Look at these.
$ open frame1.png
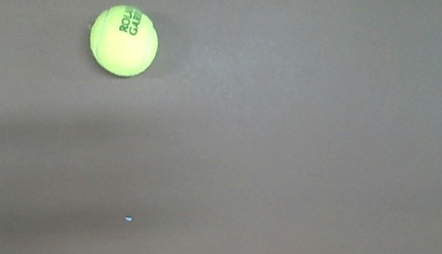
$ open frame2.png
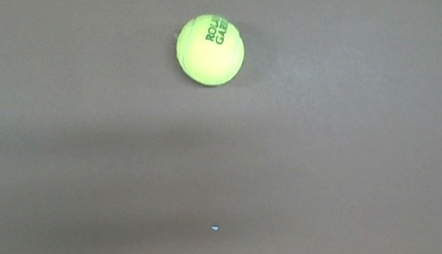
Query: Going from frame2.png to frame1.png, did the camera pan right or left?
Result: Right
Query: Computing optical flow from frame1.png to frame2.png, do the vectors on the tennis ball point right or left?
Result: Right
